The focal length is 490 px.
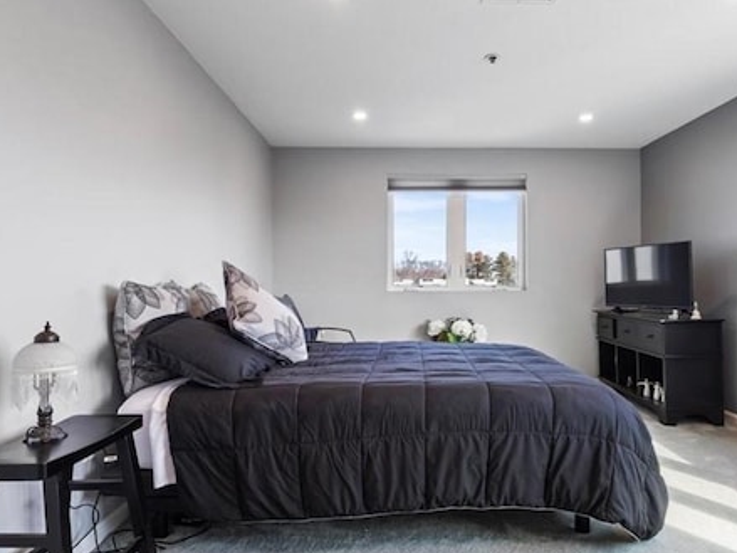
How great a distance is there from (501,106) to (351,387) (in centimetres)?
284

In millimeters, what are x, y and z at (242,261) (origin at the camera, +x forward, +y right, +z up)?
(4142, -1021, 114)

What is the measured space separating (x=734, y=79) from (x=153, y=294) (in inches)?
156

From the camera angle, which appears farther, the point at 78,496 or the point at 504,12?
the point at 504,12

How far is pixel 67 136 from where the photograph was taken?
1993mm

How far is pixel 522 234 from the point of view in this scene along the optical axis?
511cm

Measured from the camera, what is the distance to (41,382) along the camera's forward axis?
154cm

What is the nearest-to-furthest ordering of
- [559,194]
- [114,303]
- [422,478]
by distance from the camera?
1. [422,478]
2. [114,303]
3. [559,194]

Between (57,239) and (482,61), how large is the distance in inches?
100

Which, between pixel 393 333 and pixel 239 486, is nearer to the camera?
pixel 239 486

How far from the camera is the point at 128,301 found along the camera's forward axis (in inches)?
86.8

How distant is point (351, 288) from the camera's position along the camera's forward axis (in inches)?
202

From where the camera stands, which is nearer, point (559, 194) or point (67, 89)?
point (67, 89)

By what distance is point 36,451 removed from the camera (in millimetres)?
1410

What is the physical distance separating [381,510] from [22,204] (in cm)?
169

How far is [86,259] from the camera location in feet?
6.86

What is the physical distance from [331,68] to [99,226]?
1.82 m

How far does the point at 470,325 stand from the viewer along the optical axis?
4.79m

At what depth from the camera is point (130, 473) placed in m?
1.70

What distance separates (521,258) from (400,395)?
141 inches

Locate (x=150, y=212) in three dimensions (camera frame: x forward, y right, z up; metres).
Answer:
(2.61, -1.10, 0.32)

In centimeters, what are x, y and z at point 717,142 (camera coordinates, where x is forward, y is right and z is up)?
(382, 286, 110)

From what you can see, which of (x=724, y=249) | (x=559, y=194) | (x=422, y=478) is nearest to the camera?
(x=422, y=478)
